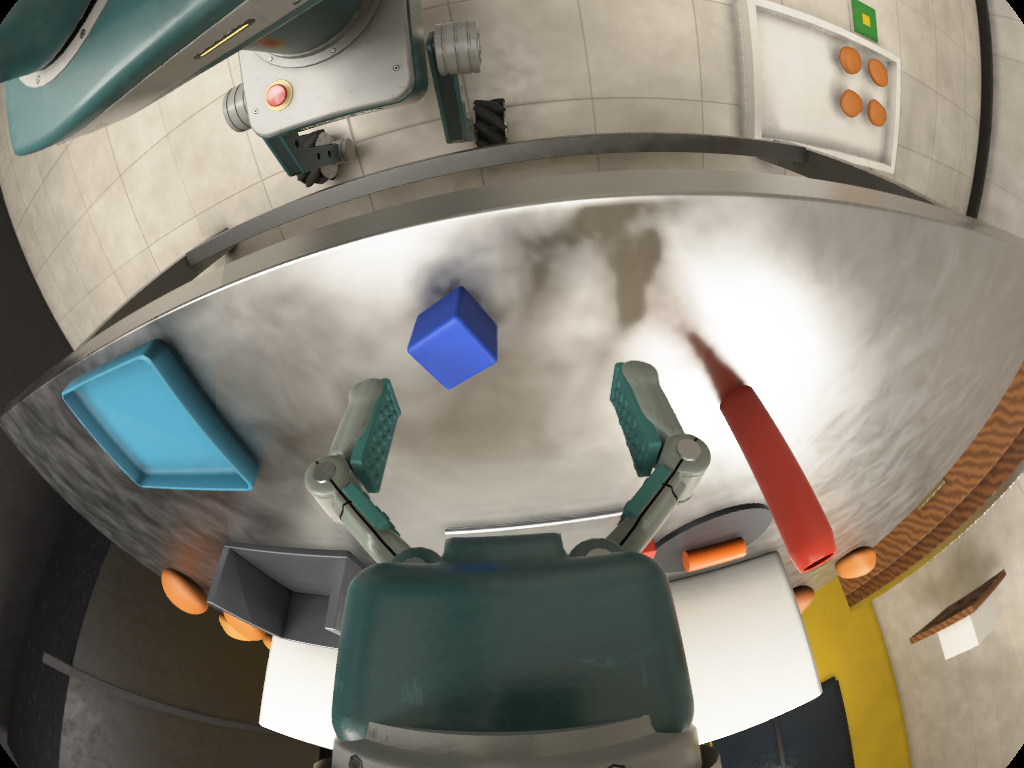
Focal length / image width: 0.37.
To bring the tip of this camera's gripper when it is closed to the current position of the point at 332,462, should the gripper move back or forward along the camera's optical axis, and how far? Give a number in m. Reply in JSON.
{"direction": "back", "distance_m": 0.032}

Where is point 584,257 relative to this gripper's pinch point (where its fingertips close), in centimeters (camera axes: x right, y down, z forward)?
(3.1, -4.9, 1.8)

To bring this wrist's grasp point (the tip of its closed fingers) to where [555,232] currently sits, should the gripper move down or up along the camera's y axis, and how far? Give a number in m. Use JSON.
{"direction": "up", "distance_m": 0.057}

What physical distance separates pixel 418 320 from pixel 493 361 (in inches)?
1.41

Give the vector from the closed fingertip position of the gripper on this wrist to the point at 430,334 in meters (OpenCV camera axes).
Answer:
(-0.026, -0.018, 0.009)

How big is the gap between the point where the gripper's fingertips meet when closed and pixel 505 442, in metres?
0.093

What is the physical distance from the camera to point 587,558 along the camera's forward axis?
58mm

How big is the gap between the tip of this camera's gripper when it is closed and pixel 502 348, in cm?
4.8

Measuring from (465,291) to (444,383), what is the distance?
1.43 inches

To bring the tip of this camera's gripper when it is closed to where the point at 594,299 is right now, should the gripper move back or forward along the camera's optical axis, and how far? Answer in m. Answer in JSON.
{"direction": "forward", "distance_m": 0.030}

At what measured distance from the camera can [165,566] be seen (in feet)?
1.536

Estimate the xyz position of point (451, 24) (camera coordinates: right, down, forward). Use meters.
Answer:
(-0.085, -0.504, 0.353)

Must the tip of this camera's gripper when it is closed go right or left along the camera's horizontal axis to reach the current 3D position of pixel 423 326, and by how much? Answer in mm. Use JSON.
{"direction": "left", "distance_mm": 30}

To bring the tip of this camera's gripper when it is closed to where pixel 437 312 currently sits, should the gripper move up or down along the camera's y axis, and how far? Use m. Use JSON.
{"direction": "up", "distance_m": 0.027}

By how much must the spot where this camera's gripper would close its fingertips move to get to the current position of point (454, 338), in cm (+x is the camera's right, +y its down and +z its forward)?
(-1.7, -1.7, 1.0)

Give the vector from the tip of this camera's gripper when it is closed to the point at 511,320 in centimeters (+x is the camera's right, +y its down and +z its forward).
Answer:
(0.3, -2.7, 3.6)

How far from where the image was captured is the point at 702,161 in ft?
2.648

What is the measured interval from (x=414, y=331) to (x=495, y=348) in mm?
32

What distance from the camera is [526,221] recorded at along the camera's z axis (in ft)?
0.421

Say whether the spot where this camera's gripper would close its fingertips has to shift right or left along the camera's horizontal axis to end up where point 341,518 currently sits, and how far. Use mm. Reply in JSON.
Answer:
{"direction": "left", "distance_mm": 38}
